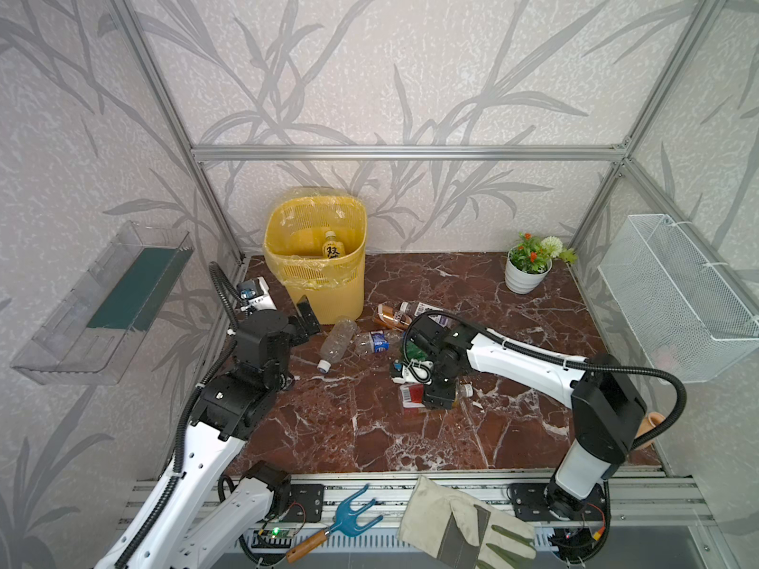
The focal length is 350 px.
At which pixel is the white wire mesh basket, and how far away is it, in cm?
(694, 325), 63.2 cm
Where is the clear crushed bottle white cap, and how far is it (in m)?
(338, 342), 0.951 m
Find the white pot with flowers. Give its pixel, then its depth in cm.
(528, 263), 105.2 cm
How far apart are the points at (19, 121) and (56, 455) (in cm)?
55.0
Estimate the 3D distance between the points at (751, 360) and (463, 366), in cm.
55.0
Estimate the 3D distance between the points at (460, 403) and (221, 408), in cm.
61.3
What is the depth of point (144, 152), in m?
0.815
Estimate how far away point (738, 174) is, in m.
0.680
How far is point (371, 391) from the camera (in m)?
0.918
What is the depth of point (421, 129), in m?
0.937
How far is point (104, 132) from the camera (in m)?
0.698
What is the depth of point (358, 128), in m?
0.931
